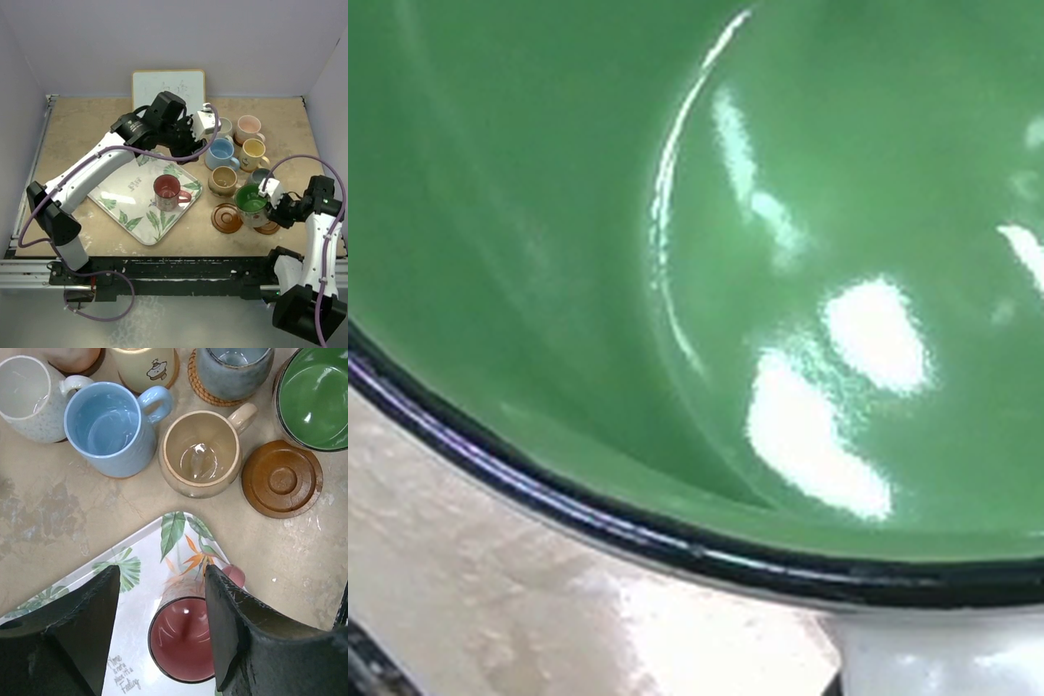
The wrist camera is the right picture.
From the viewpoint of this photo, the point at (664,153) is 174 millimeters away.
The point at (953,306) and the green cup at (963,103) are 27 millimeters apart.
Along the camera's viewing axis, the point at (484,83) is 134 millimeters out.
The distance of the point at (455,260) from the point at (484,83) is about 23 millimeters.
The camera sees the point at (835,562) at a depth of 75 millimeters.
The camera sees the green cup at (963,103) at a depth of 171 millimeters.
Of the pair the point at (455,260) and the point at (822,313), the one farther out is the point at (822,313).
